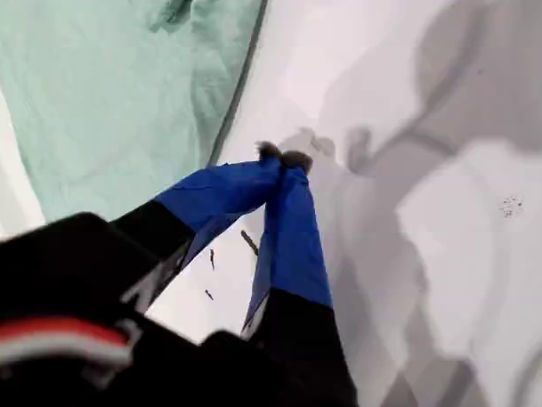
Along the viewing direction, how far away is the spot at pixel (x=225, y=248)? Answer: 219 millimetres
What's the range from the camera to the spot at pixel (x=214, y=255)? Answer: 223 millimetres
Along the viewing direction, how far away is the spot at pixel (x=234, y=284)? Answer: 218 millimetres
